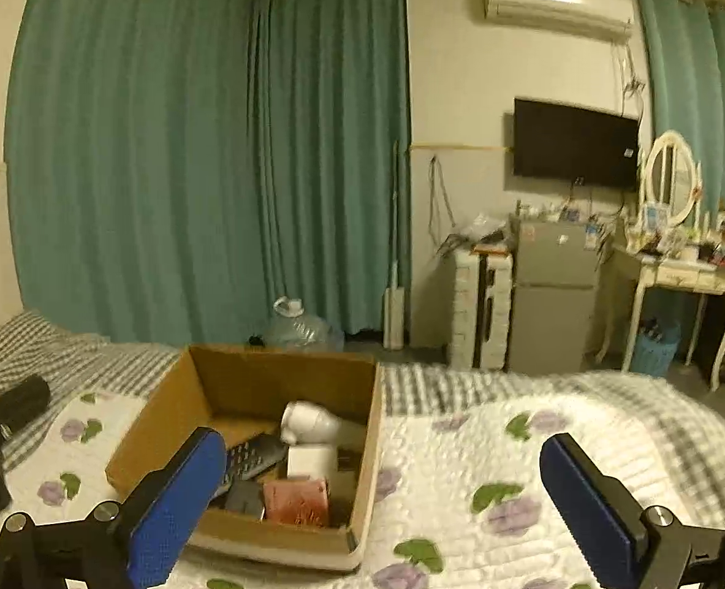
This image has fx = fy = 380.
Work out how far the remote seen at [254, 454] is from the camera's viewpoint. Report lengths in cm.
36.0
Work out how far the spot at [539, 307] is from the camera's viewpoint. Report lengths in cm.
162.2
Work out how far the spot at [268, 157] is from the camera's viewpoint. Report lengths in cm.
214.7
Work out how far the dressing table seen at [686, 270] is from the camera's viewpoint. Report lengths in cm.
129.8
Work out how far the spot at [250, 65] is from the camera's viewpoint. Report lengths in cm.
196.5
